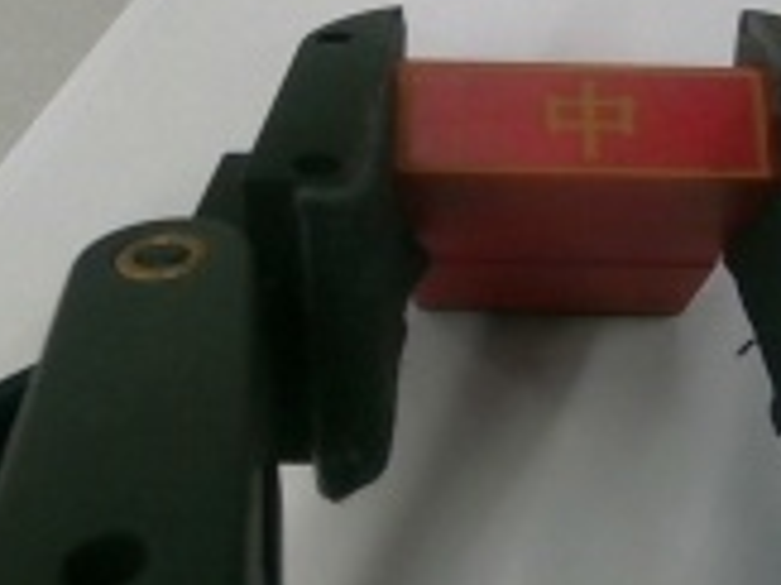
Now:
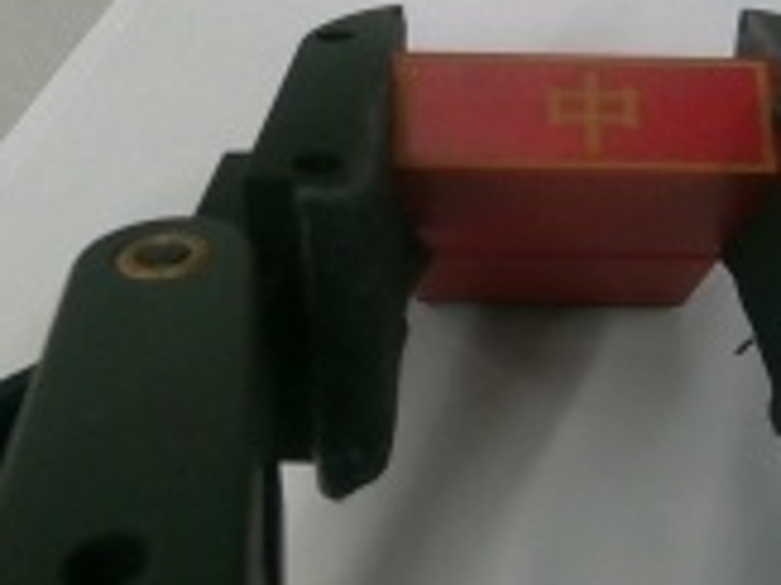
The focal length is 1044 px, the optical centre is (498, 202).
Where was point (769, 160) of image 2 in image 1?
[765, 167]
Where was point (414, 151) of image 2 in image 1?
[414, 156]
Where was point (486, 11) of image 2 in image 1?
[487, 26]
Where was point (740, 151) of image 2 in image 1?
[736, 157]
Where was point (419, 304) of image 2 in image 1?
[418, 309]
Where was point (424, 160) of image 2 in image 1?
[423, 166]
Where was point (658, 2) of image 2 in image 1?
[657, 17]
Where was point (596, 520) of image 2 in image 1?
[594, 527]
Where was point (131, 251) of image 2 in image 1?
on the gripper
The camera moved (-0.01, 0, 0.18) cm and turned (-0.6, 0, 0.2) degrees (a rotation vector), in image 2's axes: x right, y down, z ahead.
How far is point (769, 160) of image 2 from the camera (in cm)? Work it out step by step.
Match in image 1: (765, 167)
Lens distortion: small
With the camera's turn undone = (765, 167) rotated by (0.6, 0, -0.2) degrees = (765, 155)
Parallax in y = 155 - 160 = -5 px, too small to triangulate
Estimated depth ~ 9.6 cm
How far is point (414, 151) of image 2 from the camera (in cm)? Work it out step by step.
Match in image 1: (414, 156)
Lens distortion: small
With the camera's turn undone = (414, 156) rotated by (0.6, 0, -0.2) degrees = (414, 145)
Parallax in y = 145 - 151 = -6 px, too small to triangulate
Estimated depth ~ 9.4 cm
